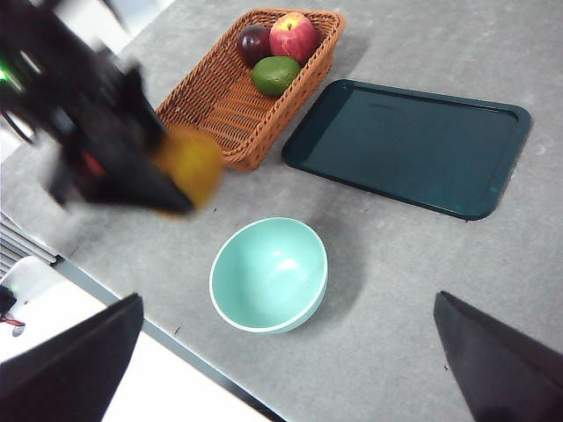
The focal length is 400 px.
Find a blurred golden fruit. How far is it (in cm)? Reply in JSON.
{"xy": [186, 167], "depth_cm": 26.7}
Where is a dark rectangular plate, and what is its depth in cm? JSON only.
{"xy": [410, 145], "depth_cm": 47.9}
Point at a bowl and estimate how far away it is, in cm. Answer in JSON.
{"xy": [269, 274], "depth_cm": 43.9}
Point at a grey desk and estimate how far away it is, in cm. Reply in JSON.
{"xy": [397, 289], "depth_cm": 39.1}
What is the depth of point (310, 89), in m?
0.574
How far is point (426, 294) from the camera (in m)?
0.381
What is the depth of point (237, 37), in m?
0.615
